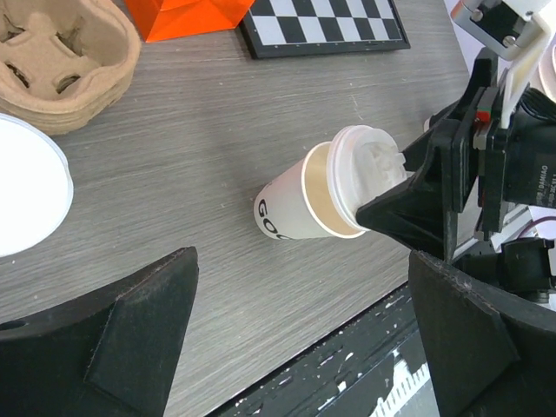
### does the spot at pixel (474, 109) sit closer to the lens than the spot at pixel (109, 299) does
A. Yes
B. No
B.

### How far does the spot at pixel (45, 194) lie from the point of view of this shot?
A. 50 centimeters
B. 26 centimeters
B.

### Estimate the depth separation of the spot at pixel (11, 54) relative to the spot at pixel (537, 175).
A. 11 centimeters
B. 23 centimeters
C. 8 centimeters
D. 16 centimeters
C.

### Tell me: the spot at pixel (14, 315) or the spot at pixel (142, 195), which is nearer the camera?
A. the spot at pixel (142, 195)
B. the spot at pixel (14, 315)
B.

### How far do you reckon the spot at pixel (537, 175) is from the spot at pixel (474, 109)?
A. 2 centimeters
B. 3 centimeters
C. 1 centimeter
D. 5 centimeters
D.

